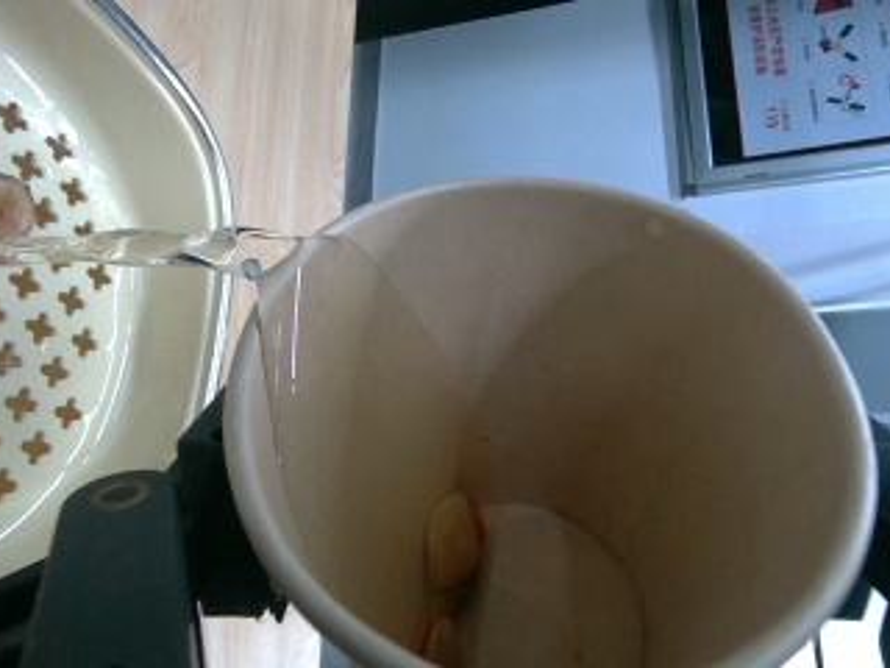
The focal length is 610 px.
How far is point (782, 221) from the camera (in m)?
1.360
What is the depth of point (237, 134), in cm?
38.1
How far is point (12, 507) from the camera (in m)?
0.136
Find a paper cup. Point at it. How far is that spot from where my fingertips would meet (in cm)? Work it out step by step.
Where the fingertips would meet: pixel (502, 368), depth: about 11.2 cm
Paper cup: pixel (549, 418), depth: about 12.9 cm
Forward = object depth - fingertip depth = 12.9 - 11.2 = 1.7 cm
Right of the fingertips: about 1.1 cm
Down from the fingertips: about 1.2 cm
Straight-line distance = sqrt(forward^2 + right^2 + down^2) = sqrt(1.7^2 + 1.1^2 + 1.2^2) = 2.4 cm
